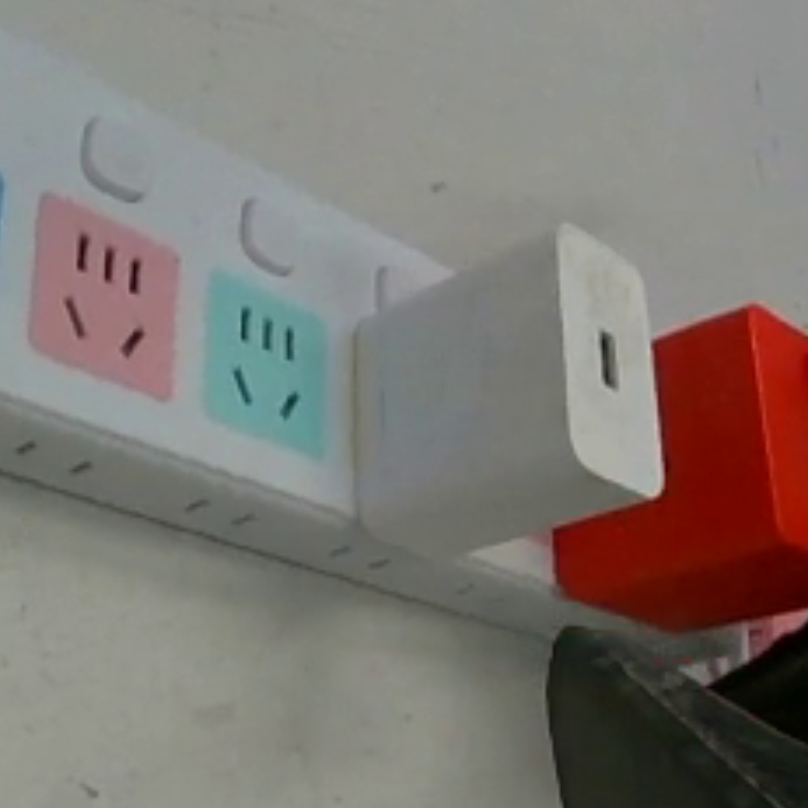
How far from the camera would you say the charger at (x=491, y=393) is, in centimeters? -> roughly 27.4 cm
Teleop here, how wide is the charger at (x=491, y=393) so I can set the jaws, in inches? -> roughly 2.5 in
